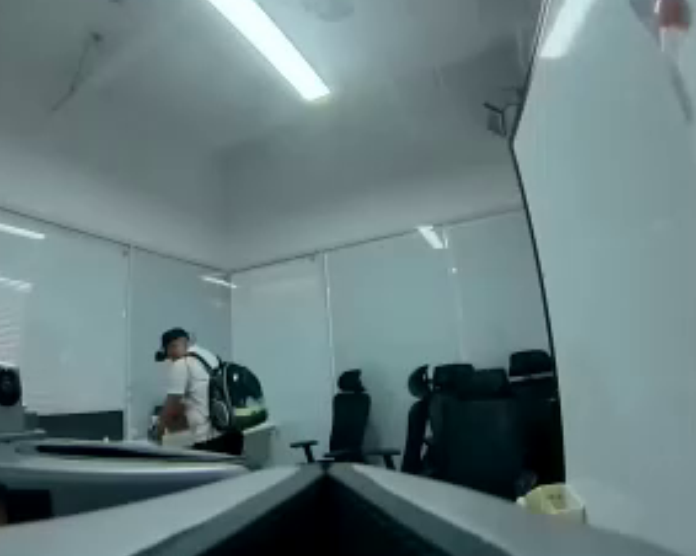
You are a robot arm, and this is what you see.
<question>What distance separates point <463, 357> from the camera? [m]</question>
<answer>2.827 meters</answer>
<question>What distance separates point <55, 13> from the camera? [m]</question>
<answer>1.754 meters</answer>
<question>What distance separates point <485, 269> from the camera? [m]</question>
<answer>2.864 meters</answer>
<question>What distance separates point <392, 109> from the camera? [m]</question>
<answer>3.288 meters</answer>
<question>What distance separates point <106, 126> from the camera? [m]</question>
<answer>2.721 meters</answer>
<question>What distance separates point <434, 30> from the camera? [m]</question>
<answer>2.495 meters</answer>
